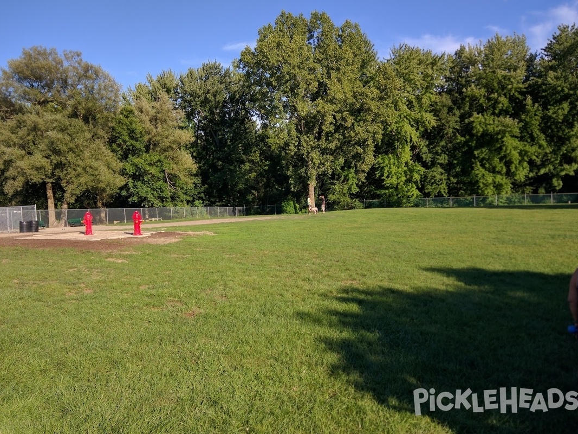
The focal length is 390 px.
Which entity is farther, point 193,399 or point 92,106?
point 92,106

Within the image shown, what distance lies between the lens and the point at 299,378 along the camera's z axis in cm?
382

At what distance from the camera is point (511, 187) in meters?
50.9

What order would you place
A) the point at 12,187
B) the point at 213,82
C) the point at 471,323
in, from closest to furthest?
the point at 471,323, the point at 12,187, the point at 213,82

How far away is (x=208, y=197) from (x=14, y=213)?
26797mm

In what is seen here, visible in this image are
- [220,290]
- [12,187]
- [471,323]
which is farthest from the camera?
[12,187]

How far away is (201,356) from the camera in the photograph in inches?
171

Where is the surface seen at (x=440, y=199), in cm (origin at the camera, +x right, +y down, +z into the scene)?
(1824, -213, 4798)

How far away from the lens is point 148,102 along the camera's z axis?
4392 cm

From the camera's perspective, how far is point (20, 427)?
300 cm

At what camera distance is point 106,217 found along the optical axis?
127ft

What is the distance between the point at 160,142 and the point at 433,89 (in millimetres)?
35229

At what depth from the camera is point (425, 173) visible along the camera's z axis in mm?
52068

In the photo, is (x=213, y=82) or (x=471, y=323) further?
(x=213, y=82)

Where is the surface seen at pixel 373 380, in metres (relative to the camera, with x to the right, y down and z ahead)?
(0.80, 1.55, 3.76)

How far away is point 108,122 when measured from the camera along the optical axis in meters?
39.8

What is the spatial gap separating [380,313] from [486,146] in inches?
2004

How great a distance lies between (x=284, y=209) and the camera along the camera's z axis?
4790 centimetres

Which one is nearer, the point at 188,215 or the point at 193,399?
the point at 193,399

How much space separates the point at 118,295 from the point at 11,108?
3676 centimetres

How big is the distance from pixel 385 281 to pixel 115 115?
40188 mm

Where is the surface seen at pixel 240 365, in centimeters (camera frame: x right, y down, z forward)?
(-51, 155, 412)

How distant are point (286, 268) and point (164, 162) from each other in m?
37.3
